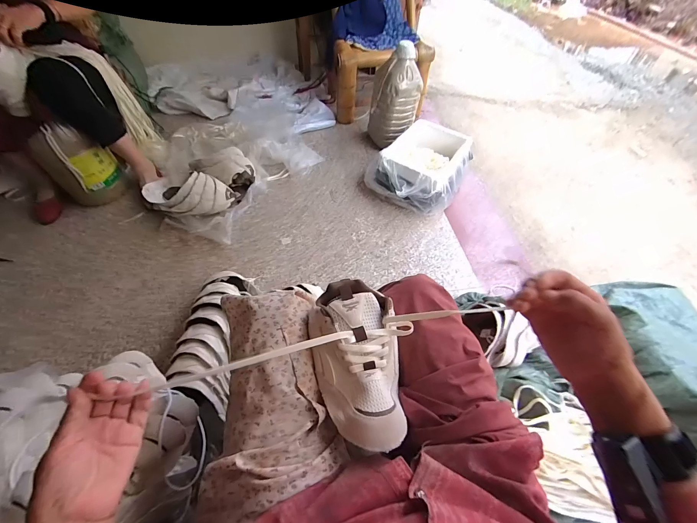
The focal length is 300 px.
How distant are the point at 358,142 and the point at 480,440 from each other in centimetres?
137.1

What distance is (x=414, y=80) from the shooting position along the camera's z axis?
4.024 feet

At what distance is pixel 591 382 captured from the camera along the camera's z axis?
0.989 feet

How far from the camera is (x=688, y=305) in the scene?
2.551 feet

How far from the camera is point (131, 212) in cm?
107.3

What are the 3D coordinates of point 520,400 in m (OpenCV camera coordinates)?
(0.381, 0.307, 0.665)

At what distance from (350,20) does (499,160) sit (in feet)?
3.253

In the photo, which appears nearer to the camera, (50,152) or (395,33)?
(50,152)

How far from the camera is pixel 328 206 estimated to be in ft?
3.846

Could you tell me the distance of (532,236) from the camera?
3.966ft

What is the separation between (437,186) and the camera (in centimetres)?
106.6

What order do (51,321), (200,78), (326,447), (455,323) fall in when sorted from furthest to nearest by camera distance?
(200,78), (51,321), (455,323), (326,447)

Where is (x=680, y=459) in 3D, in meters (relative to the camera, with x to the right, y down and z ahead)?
(0.287, 0.171, 0.260)

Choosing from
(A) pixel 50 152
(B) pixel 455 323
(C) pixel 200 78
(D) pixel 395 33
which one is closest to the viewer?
(B) pixel 455 323

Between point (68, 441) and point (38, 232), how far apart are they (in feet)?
3.627

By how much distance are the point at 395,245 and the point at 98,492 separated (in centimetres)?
93.6

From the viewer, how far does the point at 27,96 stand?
840 millimetres

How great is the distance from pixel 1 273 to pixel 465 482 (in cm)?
130.6

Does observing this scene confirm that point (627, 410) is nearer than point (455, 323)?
Yes

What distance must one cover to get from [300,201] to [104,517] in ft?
3.376

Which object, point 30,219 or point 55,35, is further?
point 30,219

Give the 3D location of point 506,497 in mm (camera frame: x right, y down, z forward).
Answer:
(169, 253, 322)

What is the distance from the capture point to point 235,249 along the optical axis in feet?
3.286
